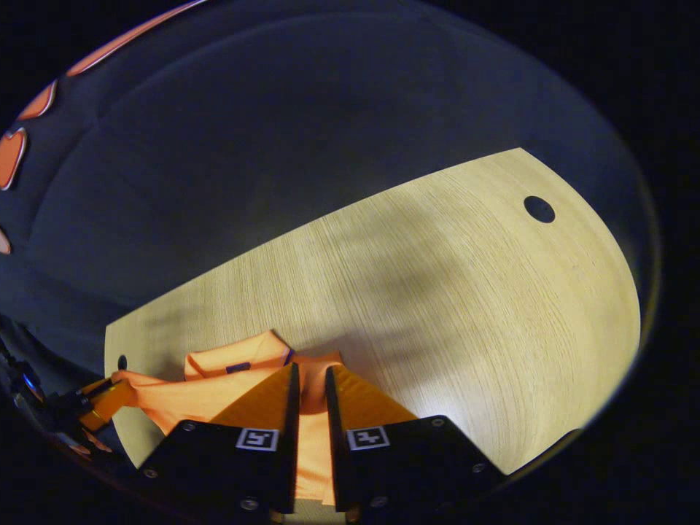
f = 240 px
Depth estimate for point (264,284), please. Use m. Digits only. 0.308
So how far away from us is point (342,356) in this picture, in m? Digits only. 0.237
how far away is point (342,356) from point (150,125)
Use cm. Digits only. 33.2
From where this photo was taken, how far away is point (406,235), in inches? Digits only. 11.8
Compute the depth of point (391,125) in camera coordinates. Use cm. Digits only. 21.7
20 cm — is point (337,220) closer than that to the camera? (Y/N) N
